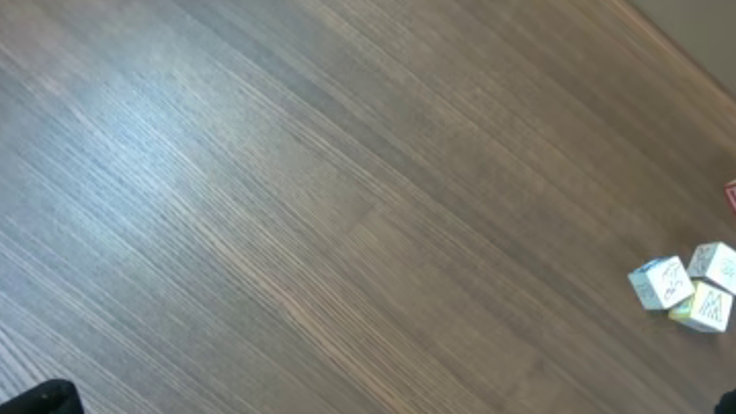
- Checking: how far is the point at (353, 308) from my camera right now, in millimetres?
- It's roughly 474 mm from the lens.
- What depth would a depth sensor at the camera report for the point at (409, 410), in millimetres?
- Roughly 466 mm from the viewpoint.
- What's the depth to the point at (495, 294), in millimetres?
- It's about 490 mm away.
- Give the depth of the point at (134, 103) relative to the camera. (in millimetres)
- Maybe 480 mm.
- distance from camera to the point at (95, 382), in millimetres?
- About 444 mm.
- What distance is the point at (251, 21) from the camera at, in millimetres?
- The depth is 503 mm.
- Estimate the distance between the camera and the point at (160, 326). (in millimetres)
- I'd say 455 mm.
